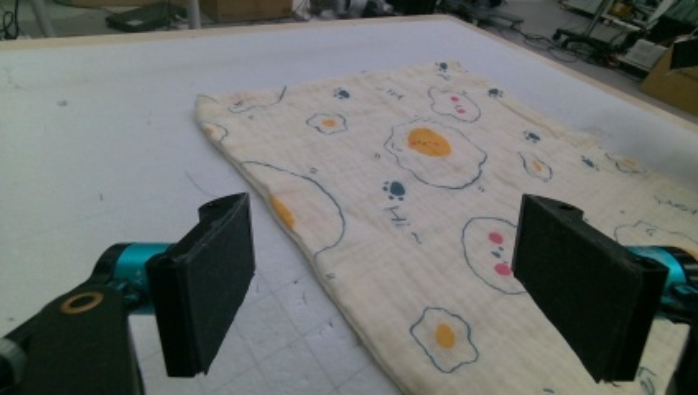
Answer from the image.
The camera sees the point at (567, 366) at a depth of 15.5 cm.
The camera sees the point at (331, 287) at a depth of 16.5 cm.
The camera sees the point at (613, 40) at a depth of 294.6 cm.
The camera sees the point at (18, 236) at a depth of 15.7 cm.
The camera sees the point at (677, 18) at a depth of 257.2 cm.
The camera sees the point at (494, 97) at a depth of 36.1 cm.
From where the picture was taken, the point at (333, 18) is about 232.6 cm away.
